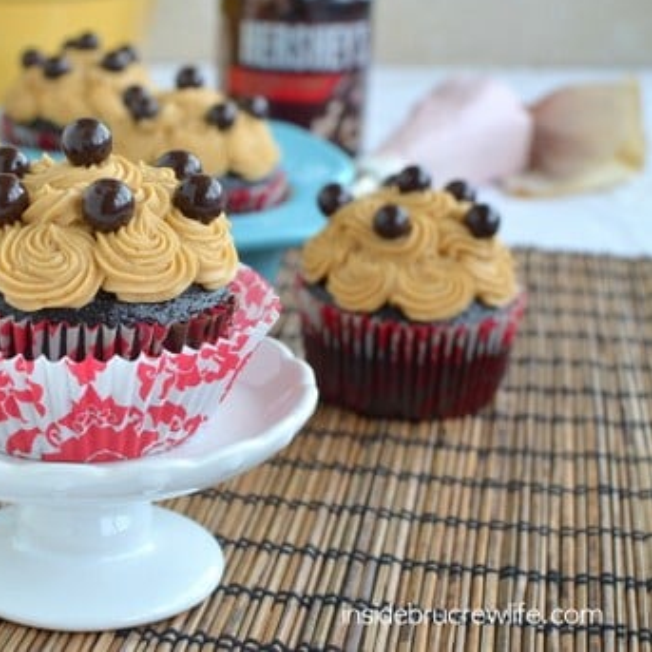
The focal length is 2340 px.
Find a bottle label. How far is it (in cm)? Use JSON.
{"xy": [306, 73], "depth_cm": 91.3}
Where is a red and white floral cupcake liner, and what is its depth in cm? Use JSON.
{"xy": [84, 384], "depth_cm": 54.1}
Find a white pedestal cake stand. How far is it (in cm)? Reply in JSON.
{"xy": [78, 508], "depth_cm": 54.4}
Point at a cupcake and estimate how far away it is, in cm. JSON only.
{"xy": [88, 303], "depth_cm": 54.3}
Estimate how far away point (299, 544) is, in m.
0.593
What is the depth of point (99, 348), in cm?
54.8
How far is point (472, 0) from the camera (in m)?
1.139
